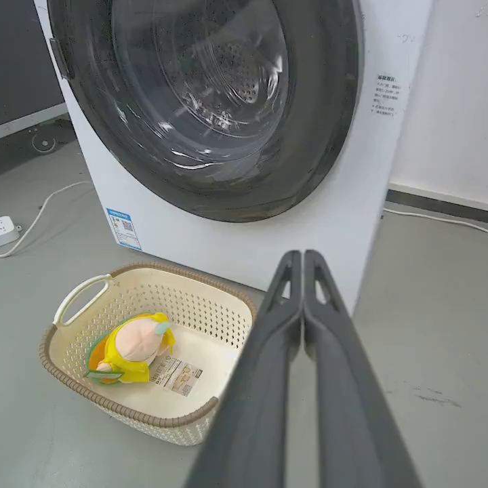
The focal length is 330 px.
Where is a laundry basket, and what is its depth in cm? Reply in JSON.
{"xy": [210, 310], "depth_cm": 63.2}
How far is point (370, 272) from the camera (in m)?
0.856
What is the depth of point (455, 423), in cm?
57.5
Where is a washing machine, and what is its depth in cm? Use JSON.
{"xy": [237, 95], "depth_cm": 53.9}
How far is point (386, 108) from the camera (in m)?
0.424
